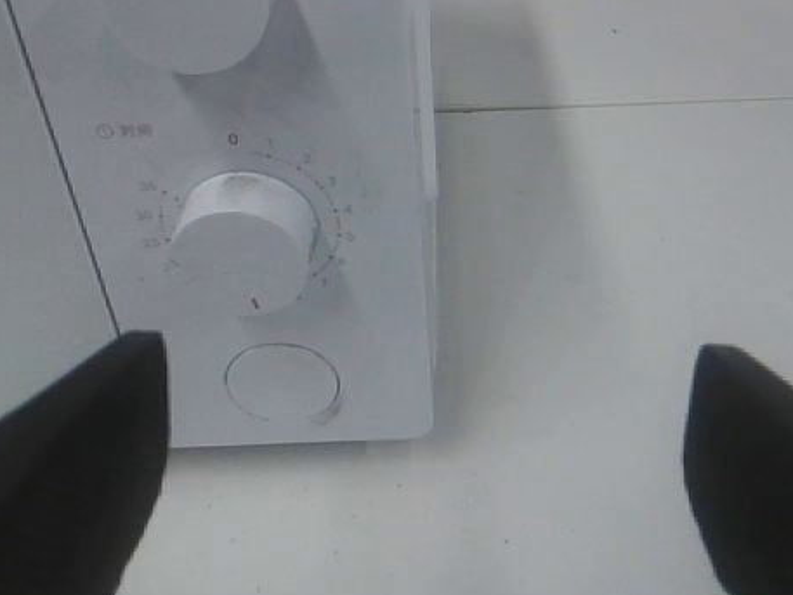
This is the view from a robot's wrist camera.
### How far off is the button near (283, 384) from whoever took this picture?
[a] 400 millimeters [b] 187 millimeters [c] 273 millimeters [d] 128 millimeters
c

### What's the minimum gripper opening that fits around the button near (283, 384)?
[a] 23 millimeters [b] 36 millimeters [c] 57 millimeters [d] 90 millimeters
b

